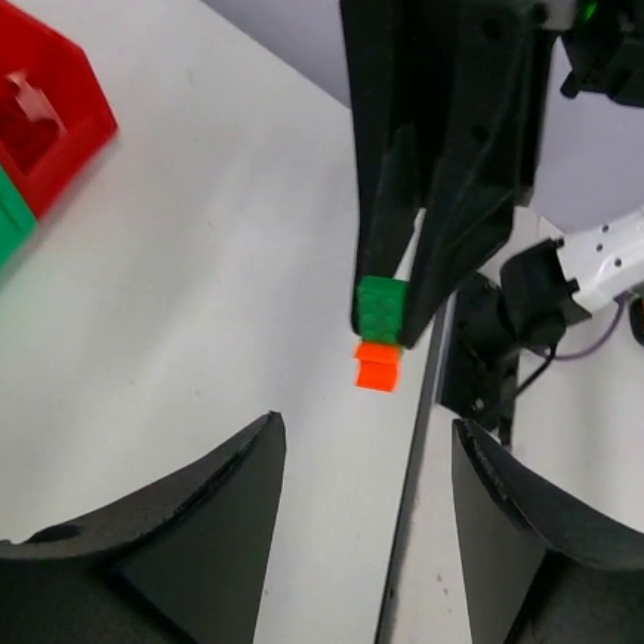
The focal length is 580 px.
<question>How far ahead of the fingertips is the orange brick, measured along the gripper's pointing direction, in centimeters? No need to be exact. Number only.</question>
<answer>6</answer>
